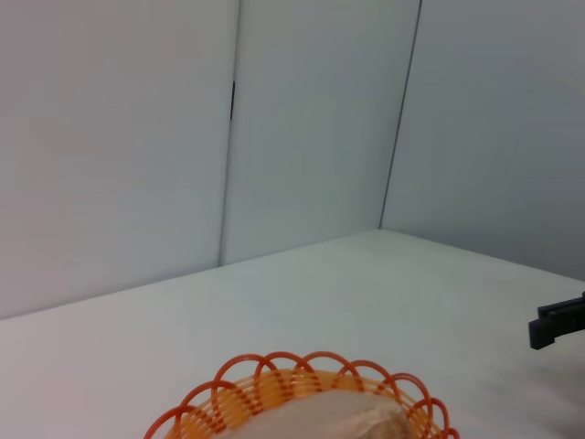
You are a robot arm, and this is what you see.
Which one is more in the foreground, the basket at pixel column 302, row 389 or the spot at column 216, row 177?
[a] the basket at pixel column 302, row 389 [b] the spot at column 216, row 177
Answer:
[a] the basket at pixel column 302, row 389
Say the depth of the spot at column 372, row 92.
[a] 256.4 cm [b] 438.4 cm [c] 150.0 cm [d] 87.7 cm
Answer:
[d] 87.7 cm
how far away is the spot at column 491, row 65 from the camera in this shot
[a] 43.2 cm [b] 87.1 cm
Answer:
[b] 87.1 cm
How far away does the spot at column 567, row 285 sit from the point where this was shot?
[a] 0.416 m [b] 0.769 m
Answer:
[b] 0.769 m
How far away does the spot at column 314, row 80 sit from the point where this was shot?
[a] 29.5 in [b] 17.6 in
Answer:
[a] 29.5 in
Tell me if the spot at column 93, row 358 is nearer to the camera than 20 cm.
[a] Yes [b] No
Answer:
[b] No
